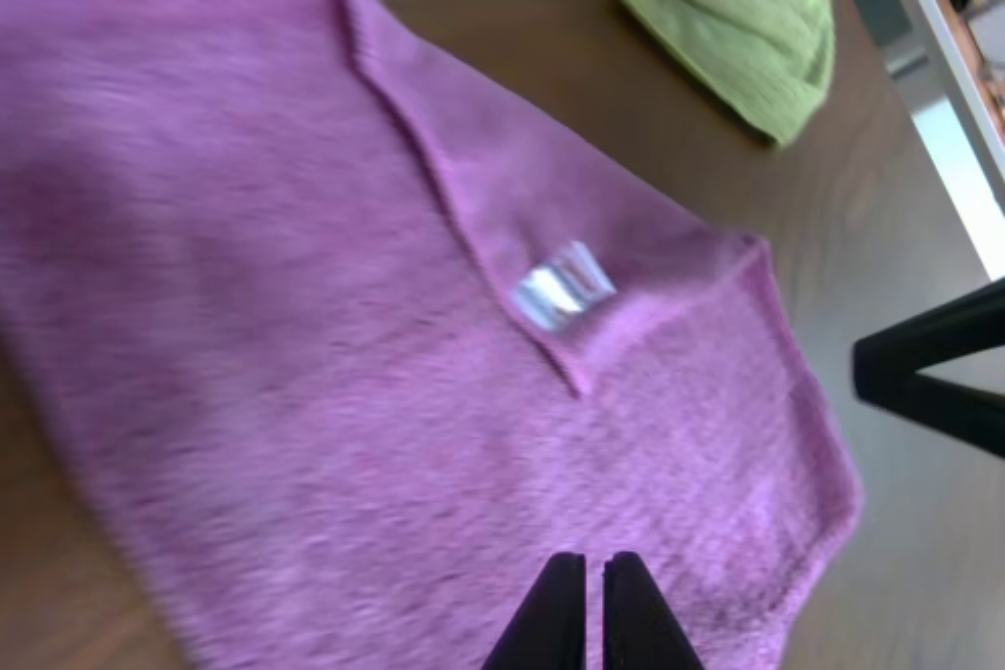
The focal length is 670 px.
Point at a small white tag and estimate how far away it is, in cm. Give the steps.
Pixel: (564, 286)
Endpoints: (543, 264), (579, 314)
Size in pixels = √((579 − 543)² + (314 − 264)²) = 62 px
Real size ≈ 2.2 cm
Depth = focal length × real size / size in pixels = 670 × 2.2 / 62 = 23.8 cm
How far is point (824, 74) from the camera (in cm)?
45.3
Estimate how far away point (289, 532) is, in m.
0.165
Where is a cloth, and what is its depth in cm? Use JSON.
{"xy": [254, 201], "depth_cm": 18.3}
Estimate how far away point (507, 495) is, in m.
0.210
